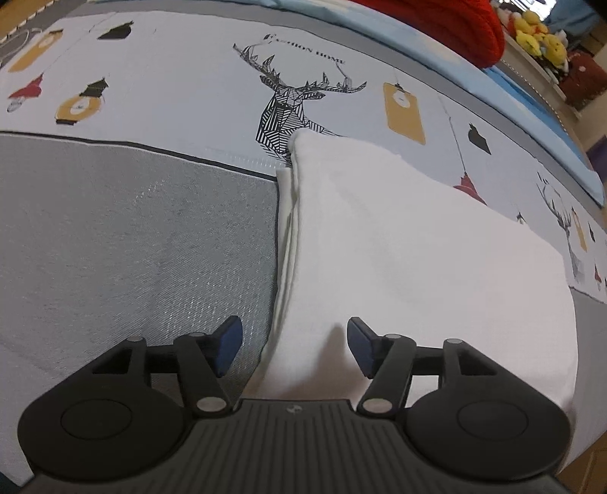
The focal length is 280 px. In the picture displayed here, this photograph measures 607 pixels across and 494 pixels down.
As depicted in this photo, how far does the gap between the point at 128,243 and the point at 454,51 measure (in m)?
0.863

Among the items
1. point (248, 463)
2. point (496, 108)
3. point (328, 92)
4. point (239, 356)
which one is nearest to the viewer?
point (248, 463)

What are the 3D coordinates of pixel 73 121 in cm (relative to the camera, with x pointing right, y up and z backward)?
(-23.3, 13.8, -20.0)

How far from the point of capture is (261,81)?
28.1cm

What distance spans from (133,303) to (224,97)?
22.0 centimetres

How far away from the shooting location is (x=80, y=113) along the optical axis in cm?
20.5

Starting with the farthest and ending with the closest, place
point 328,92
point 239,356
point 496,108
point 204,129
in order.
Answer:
point 496,108 > point 328,92 > point 204,129 > point 239,356

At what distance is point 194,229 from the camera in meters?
0.201

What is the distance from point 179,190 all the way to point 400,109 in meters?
0.308

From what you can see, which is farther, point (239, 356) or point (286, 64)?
point (286, 64)

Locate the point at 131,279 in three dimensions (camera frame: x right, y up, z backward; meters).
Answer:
(-0.117, -0.017, -0.175)

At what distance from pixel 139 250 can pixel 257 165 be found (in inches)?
4.82

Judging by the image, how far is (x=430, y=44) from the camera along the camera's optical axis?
1.537ft

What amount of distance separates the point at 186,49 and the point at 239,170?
0.222 meters

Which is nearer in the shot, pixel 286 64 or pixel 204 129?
pixel 204 129

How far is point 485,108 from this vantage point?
0.463 meters

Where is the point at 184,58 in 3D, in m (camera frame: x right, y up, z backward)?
(-0.139, 0.243, -0.268)

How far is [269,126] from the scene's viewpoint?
0.844 feet

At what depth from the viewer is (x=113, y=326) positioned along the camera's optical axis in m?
0.160

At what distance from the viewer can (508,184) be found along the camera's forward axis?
36.4 cm

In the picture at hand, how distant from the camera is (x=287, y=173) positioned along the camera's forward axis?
0.779ft

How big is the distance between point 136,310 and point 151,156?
132 millimetres

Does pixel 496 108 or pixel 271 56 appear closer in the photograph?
pixel 271 56
